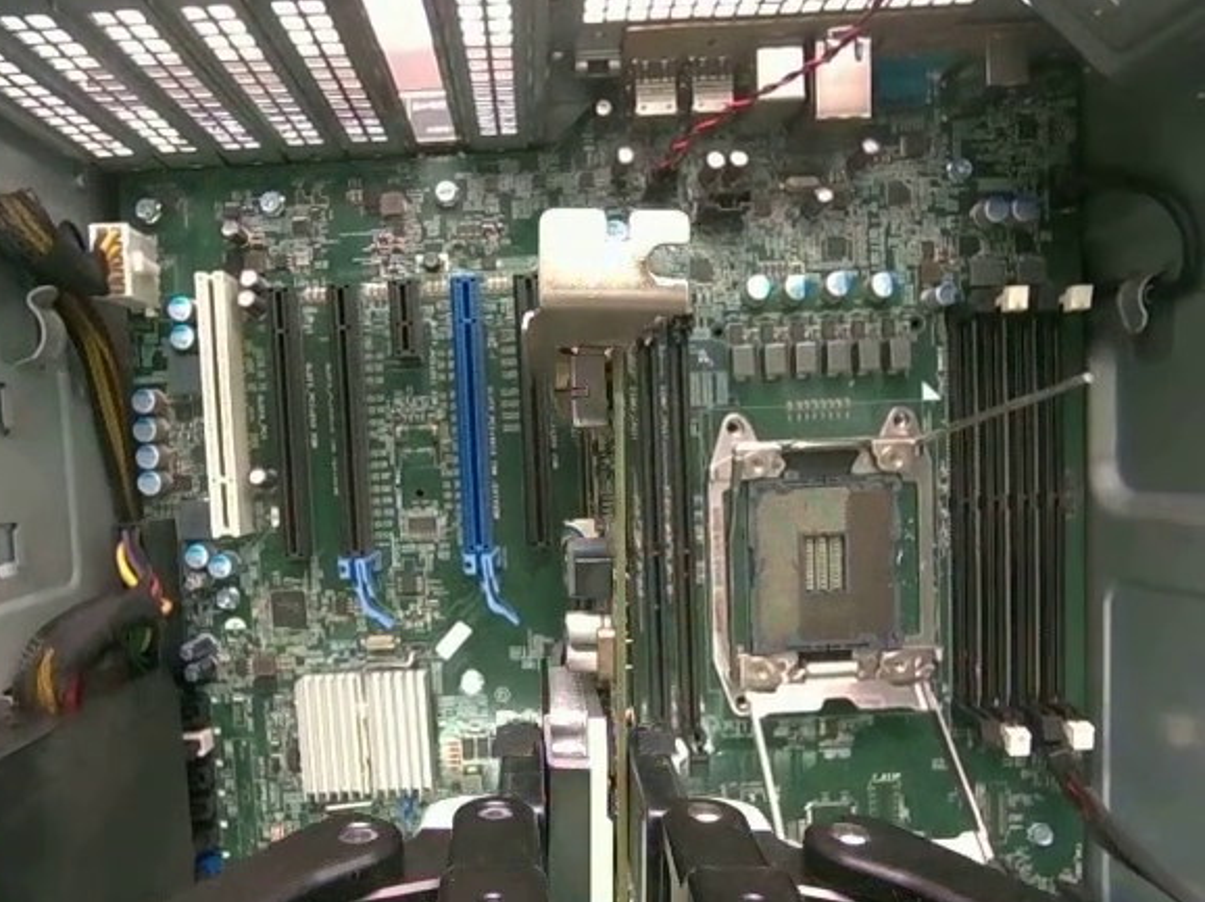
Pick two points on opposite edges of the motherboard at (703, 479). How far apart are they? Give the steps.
Actual size ≈ 31.7 cm
Opposite edges: (143, 489), (1079, 473)
Size in pixels = √((1079 - 143)² + (489 - 473)²) = 936 px
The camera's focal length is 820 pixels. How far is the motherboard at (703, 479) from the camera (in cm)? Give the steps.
Distance = focal length · actual size / size in pixels = 820 · 31.7 / 936 = 27.8 cm
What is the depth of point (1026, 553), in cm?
27.7
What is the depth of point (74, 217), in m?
0.26
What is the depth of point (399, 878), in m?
0.10
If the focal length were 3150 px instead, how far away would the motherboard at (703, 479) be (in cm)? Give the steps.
Distance = focal length · actual size / size in pixels = 3150 · 31.7 / 936 = 106.7 cm
